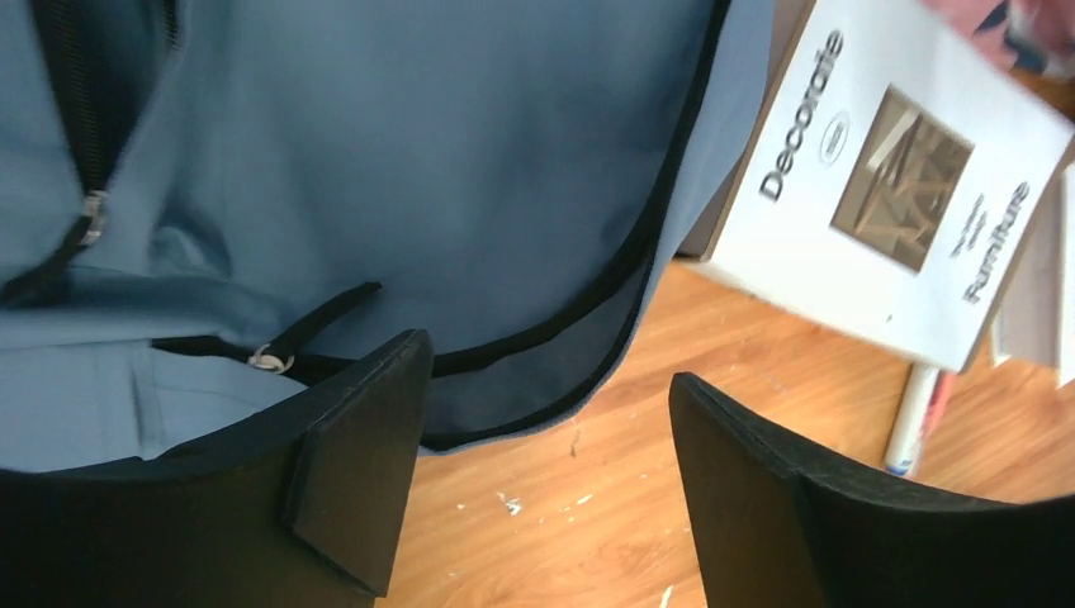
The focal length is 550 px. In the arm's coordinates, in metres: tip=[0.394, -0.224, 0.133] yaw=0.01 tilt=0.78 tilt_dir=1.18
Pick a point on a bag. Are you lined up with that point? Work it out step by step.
Bag: pixel (311, 177)
Where the gripper would land if lowered vertically: (467, 316)
Offset right in the image ≈ -0.060 m
Offset up in the image ≈ 0.057 m
Image right, in the arm's axes = (cos(yaw), sin(yaw)) = (cos(0.01), sin(0.01)) = (1.000, 0.010)
Image up, in the arm's axes = (-sin(yaw), cos(yaw)) = (-0.010, 1.000)
Move = offset right * image right + offset up * image up = -0.060 * (1.000, 0.010) + 0.057 * (-0.010, 1.000) = (-0.061, 0.056) m
New position = tip + move = (0.394, -0.224) + (-0.061, 0.056) = (0.333, -0.168) m
Length of the move = sqrt((-0.061)^2 + 0.056^2) = 0.083 m
Lined up (within 0.02 m)? 0.083 >= 0.02, so no
